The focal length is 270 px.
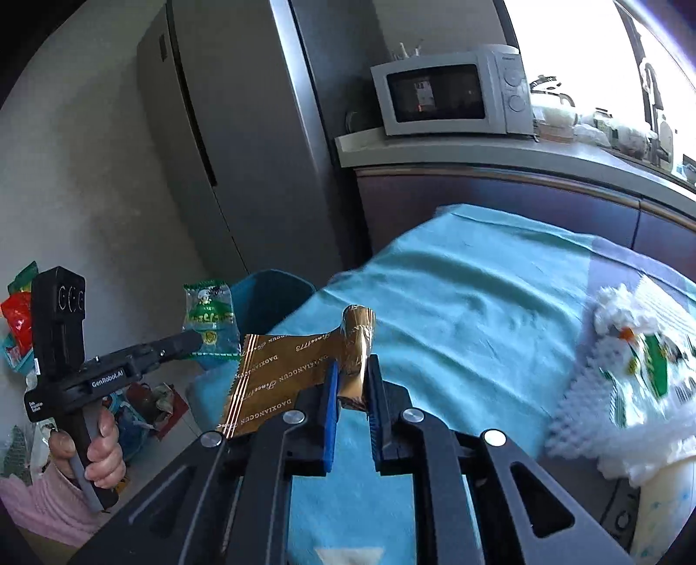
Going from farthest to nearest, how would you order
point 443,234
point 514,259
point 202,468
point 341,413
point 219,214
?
point 219,214
point 443,234
point 514,259
point 341,413
point 202,468

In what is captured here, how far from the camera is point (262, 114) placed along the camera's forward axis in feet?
1.79

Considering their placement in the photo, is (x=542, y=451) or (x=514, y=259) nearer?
(x=542, y=451)

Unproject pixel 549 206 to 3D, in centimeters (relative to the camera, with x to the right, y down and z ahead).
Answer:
(41.8, -19.9, 41.9)

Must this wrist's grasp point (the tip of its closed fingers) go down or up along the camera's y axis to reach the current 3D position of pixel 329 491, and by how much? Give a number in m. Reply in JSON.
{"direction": "down", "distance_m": 0.073}

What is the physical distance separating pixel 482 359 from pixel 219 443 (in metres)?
0.17

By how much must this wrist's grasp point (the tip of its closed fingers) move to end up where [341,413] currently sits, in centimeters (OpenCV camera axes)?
(-0.7, 3.8, 3.8)

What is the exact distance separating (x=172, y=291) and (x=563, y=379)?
4.924ft

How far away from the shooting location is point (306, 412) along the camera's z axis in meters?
0.08

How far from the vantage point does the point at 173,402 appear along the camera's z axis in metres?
1.10

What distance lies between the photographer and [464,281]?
0.794ft

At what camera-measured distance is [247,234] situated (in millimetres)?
914

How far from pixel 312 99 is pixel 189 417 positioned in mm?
1357

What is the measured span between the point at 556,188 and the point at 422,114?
0.44 metres

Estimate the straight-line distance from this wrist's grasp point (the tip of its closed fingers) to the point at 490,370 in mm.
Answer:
104

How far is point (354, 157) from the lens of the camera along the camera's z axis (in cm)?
60.9

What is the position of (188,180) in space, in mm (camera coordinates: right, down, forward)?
(-692, -520, 906)

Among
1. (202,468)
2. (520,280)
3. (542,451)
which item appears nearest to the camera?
(202,468)

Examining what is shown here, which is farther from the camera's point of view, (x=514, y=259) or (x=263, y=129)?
(x=263, y=129)

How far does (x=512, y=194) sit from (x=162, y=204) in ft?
4.65

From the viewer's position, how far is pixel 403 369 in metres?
0.18

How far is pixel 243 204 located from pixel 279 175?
23.3 centimetres

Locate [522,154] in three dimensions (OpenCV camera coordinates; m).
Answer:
(0.345, -0.294, 0.394)

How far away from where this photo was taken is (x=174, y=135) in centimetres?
76.8

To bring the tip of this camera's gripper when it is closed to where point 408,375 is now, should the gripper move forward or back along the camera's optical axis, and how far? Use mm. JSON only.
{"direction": "forward", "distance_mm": 49}

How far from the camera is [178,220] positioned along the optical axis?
1.12 m

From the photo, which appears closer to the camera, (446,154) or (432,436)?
(432,436)
